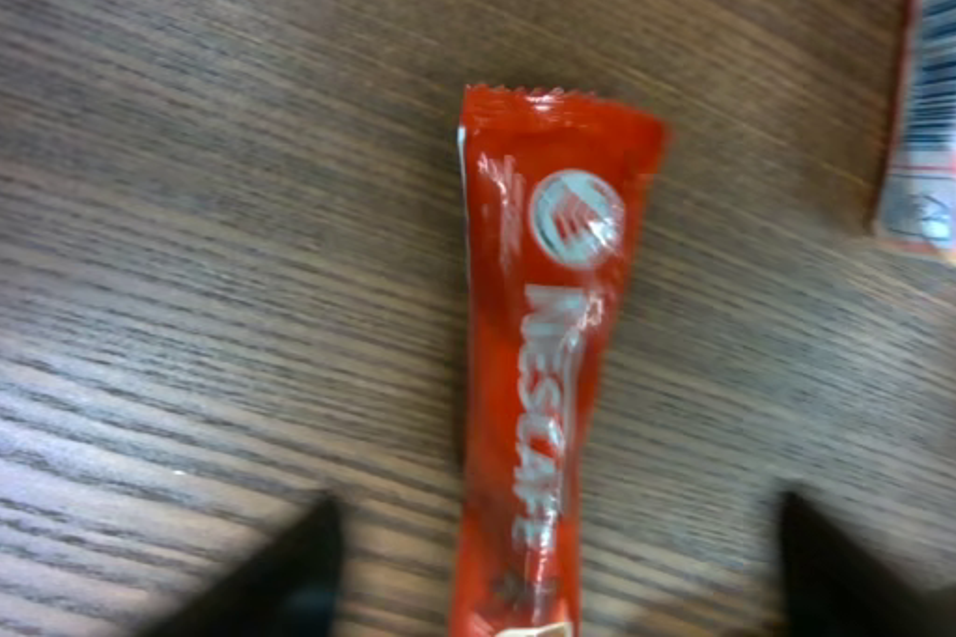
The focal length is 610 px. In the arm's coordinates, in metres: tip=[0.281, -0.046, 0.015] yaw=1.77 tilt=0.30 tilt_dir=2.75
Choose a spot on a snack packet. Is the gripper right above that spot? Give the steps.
Snack packet: at (561, 150)
Where the gripper would land: (547, 476)
Gap right in the picture ≈ 0.002 m
Gap up in the picture ≈ 0.057 m
Picture right, in the arm's axes = (cos(yaw), sin(yaw)) = (cos(1.77), sin(1.77)) = (-0.198, 0.980)
Picture up, in the arm's axes = (-sin(yaw), cos(yaw)) = (-0.980, -0.198)
Move = gap right * picture right + gap up * picture up = 0.002 * (-0.198, 0.980) + 0.057 * (-0.980, -0.198) = (-0.056, -0.009) m
Goal = tip + move = (0.281, -0.046) + (-0.056, -0.009) = (0.225, -0.055) m
Length of the move = sqrt((-0.056)^2 + (-0.009)^2) = 0.057 m
Lined up (within 0.02 m)? 0.057 >= 0.02, so no
